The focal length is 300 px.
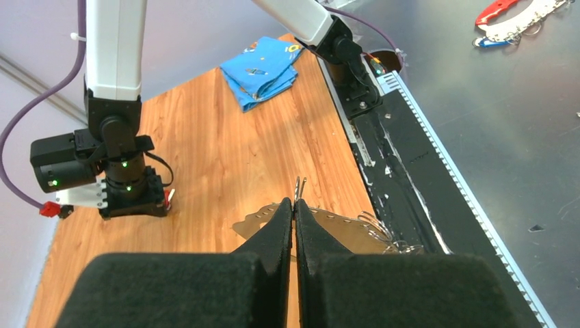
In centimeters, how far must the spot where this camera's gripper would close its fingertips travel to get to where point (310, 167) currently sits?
37.3

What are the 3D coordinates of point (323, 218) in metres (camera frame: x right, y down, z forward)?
(0.043, 0.079, 0.455)

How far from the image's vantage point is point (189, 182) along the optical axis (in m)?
0.61

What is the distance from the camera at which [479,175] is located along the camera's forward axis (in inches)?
16.15

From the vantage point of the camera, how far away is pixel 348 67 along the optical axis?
1.742 ft

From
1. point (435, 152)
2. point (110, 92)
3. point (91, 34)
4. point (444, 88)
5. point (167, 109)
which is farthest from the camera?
point (167, 109)

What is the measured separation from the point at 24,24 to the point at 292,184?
2.433 feet

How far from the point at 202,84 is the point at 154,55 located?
0.16m

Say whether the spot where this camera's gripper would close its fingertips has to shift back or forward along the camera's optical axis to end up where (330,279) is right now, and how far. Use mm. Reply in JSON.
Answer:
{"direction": "back", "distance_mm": 115}

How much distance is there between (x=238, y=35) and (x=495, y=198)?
0.71m

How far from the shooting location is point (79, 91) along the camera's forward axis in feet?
2.76

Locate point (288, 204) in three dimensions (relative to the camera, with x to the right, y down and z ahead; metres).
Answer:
(-0.003, 0.017, 0.135)

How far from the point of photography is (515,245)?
0.35 m

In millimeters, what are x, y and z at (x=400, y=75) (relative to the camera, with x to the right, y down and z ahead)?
(198, -172, 553)

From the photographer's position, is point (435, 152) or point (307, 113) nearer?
point (435, 152)

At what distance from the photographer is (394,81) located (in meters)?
0.55

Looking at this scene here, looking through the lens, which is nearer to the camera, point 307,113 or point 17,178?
point 307,113

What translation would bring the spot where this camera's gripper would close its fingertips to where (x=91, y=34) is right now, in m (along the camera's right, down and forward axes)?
(-0.221, -0.163, 0.168)

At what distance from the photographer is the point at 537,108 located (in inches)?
16.83

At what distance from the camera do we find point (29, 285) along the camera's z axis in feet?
2.03

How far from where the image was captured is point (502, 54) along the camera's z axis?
496mm

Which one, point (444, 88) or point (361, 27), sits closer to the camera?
point (444, 88)

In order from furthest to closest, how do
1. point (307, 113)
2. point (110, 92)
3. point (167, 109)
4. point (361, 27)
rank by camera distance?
point (167, 109) > point (361, 27) > point (307, 113) > point (110, 92)

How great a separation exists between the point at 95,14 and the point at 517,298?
553 mm

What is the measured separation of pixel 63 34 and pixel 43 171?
1.756 feet

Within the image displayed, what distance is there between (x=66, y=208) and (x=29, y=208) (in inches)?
13.85

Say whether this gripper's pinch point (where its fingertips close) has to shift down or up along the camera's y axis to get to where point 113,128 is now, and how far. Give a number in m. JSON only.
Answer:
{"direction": "up", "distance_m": 0.067}
